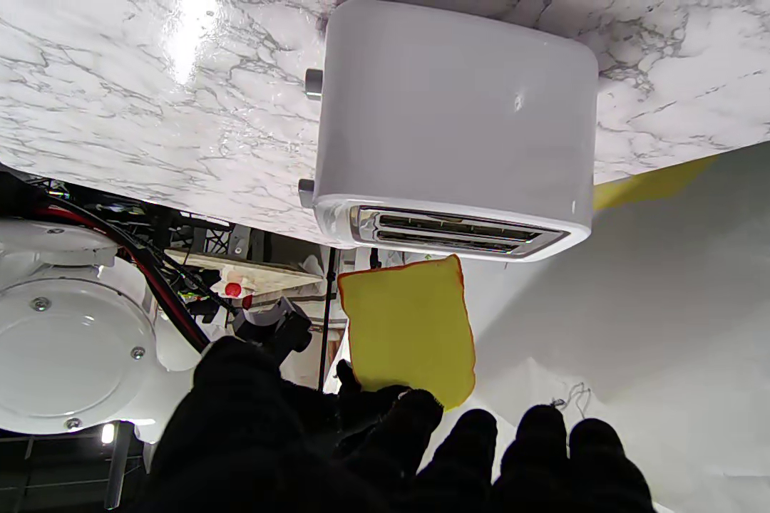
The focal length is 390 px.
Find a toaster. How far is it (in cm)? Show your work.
Pixel: (453, 135)
Opposite edges: (320, 118), (594, 147)
Span in pixels = √((594 - 320)² + (147 - 118)²) = 276 px
Physical span ≈ 20.9 cm
Depth = focal length · physical span / span in pixels = 390 · 20.9 / 276 = 29.5 cm
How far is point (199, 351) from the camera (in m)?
0.237
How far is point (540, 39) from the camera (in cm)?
29.8
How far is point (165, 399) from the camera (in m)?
0.215
